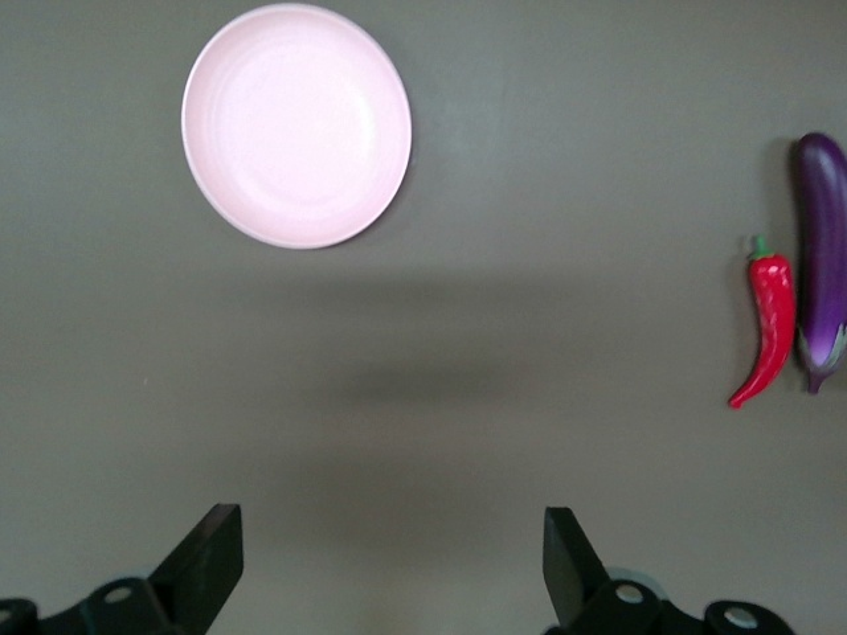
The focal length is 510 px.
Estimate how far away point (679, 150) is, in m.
0.464
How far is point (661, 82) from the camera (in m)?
0.451
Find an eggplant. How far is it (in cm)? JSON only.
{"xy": [822, 164], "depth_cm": 43.9}
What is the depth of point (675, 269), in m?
0.490
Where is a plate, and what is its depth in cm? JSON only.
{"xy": [298, 119], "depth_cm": 45.5}
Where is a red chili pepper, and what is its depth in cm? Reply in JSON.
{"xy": [772, 283], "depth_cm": 47.3}
